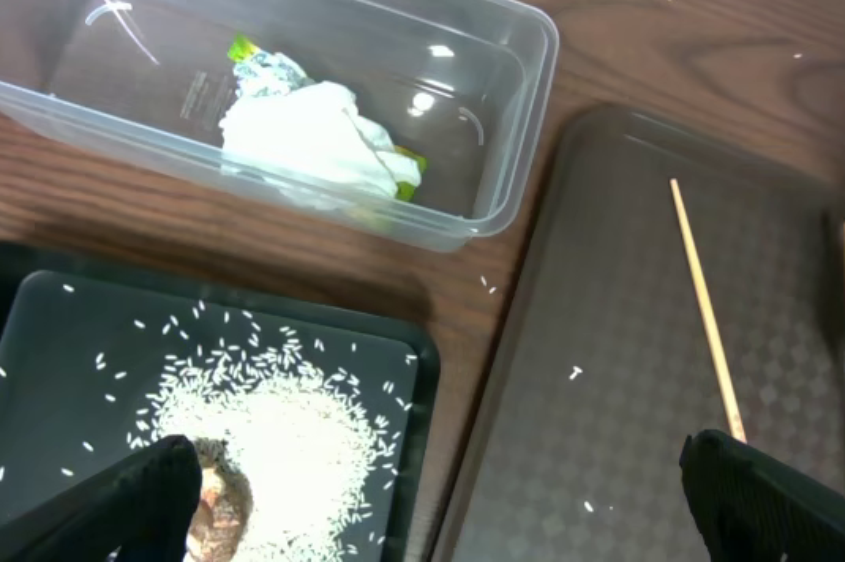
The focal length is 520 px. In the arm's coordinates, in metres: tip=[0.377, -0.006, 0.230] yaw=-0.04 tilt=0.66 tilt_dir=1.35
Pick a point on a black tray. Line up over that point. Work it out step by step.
Black tray: at (22, 325)
Going straight down, the gripper lands at: (388, 402)
Error right in the picture ≈ -0.222 m
Error up in the picture ≈ 0.044 m
Picture right, in the arm's axes = (cos(yaw), sin(yaw)) = (cos(-0.04), sin(-0.04)) = (0.999, -0.040)
Picture up, in the arm's axes = (-sin(yaw), cos(yaw)) = (0.040, 0.999)
Move = error right × picture right + error up × picture up = -0.222 × (0.999, -0.040) + 0.044 × (0.040, 0.999) = (-0.220, 0.053) m
Goal = tip + move = (0.377, -0.006) + (-0.220, 0.053) = (0.157, 0.047) m
Distance to move = √((-0.220)² + 0.053²) = 0.226 m
Already lined up (within 0.02 m)? 0.226 ≥ 0.02, so no
